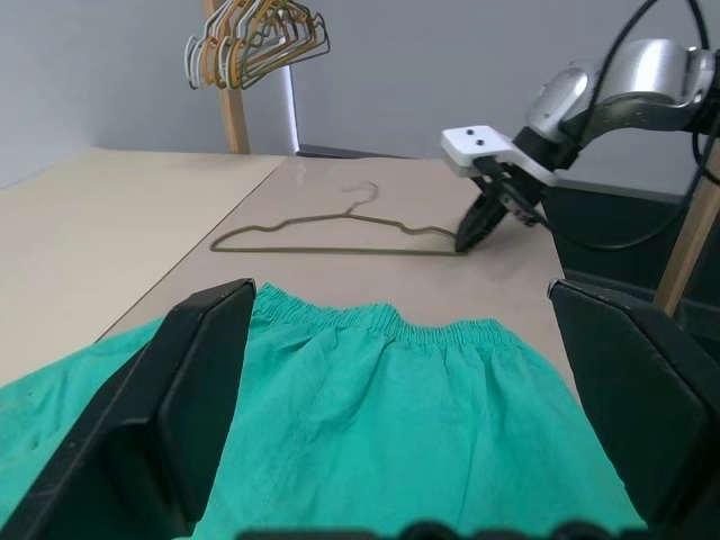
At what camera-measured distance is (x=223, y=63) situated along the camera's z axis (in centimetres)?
57.9

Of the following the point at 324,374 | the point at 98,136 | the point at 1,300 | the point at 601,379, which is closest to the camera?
the point at 601,379

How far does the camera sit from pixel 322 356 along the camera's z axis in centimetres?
28.0

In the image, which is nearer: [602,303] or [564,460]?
[602,303]

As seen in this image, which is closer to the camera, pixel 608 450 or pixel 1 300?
pixel 608 450

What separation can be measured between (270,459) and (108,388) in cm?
18.7

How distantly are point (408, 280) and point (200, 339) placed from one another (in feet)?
1.098

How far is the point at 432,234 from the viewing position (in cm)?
47.1

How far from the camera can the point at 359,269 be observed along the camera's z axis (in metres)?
0.419

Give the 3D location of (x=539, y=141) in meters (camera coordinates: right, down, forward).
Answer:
(0.158, -0.115, 0.377)

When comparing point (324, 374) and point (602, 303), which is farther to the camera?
point (324, 374)

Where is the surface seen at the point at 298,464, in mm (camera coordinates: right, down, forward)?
(-31, 101, 232)

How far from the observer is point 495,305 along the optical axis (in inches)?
14.30

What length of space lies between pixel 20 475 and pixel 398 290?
11.17 inches

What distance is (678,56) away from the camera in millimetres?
316

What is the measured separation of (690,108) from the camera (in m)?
0.318

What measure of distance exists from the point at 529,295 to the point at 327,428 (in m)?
0.216

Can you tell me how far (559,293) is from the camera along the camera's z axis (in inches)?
3.96

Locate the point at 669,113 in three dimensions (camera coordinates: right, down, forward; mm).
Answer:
(235, -121, 322)

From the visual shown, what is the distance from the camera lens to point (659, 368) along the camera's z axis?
66 mm

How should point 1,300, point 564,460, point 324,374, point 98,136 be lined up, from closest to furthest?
1. point 564,460
2. point 324,374
3. point 1,300
4. point 98,136

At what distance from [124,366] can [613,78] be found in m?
0.391

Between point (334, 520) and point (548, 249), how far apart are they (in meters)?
0.331
